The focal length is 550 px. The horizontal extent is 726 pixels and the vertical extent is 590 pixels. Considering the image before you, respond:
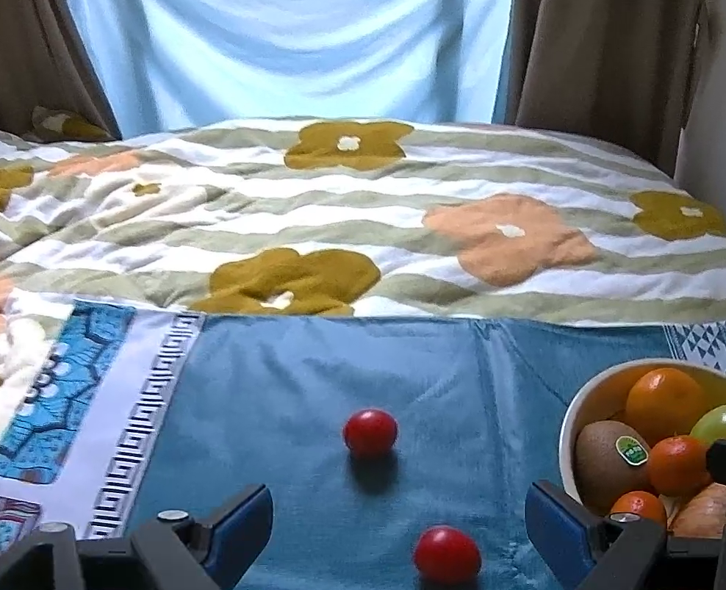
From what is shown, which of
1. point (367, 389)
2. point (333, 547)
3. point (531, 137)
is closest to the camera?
point (333, 547)

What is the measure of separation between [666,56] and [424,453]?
1440mm

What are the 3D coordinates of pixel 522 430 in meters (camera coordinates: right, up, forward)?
(0.106, -0.088, 0.344)

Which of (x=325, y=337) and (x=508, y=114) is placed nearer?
(x=325, y=337)

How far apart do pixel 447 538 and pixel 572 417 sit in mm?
110

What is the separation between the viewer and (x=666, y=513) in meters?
0.238

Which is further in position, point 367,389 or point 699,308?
point 699,308

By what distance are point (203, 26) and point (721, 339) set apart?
1547 millimetres

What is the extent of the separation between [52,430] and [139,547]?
1.056 ft

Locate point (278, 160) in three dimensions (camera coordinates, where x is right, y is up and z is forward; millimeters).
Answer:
(-187, 300, 1182)

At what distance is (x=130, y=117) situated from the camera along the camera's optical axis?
1.599 meters

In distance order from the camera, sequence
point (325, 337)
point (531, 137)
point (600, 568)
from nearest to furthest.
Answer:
point (600, 568)
point (325, 337)
point (531, 137)

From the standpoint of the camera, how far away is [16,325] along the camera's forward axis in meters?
0.762

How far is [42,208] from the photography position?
3.314ft

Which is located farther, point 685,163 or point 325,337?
point 685,163

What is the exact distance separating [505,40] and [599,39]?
29.7 cm

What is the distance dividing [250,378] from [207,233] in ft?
2.033

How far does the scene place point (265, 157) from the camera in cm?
119.4

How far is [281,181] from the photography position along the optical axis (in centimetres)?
109.8

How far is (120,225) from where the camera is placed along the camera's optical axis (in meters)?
0.973

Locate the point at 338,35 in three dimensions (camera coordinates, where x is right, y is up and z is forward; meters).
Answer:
(-0.080, 0.761, 1.476)

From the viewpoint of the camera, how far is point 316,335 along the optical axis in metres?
0.428

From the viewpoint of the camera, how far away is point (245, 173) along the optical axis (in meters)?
1.137
